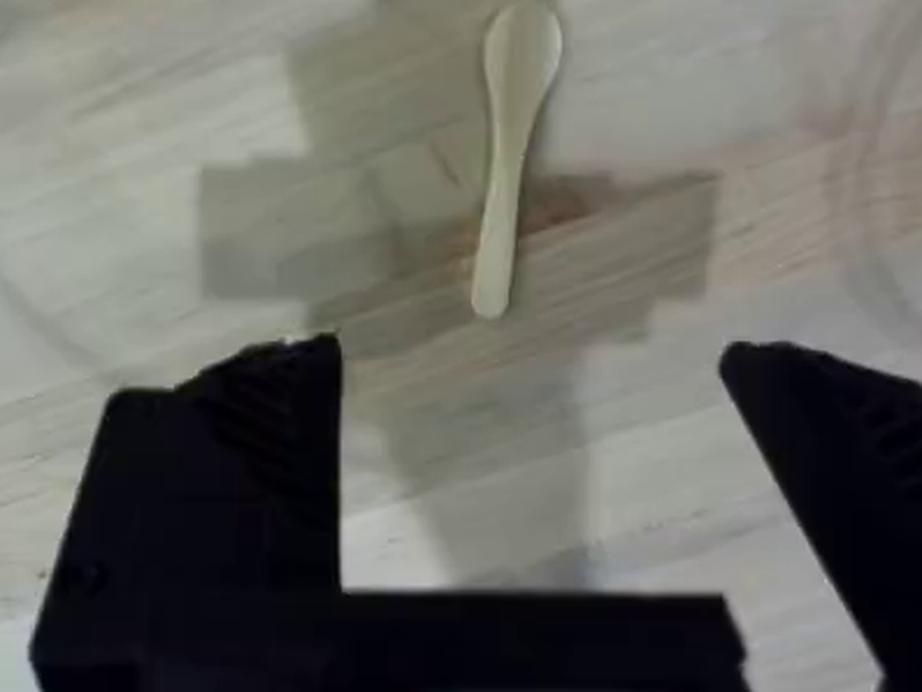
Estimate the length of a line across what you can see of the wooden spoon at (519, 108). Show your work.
Physical span ≈ 10.1 cm
Endpoints: (509, 295), (526, 5)
Apparent span = sqrt((526 - 509)^2 + (295 - 5)^2) = 290 px
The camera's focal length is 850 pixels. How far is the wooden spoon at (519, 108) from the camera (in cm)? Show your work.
Depth = focal length * physical span / apparent span = 850 * 10.1 / 290 = 29.6 cm
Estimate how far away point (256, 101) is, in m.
0.289
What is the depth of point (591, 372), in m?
0.325
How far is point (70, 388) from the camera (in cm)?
32.1
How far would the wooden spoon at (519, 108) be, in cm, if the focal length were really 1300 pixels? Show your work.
Depth = focal length * physical span / apparent span = 1300 * 10.1 / 290 = 45.3 cm
